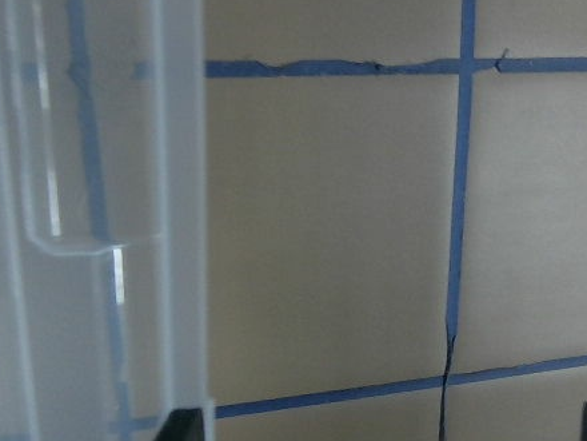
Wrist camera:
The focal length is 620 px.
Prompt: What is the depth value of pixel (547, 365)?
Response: 48.7 cm

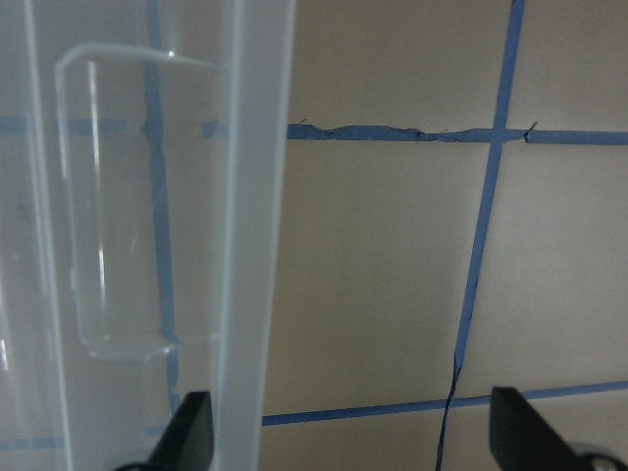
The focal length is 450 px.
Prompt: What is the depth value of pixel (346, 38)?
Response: 29.2 cm

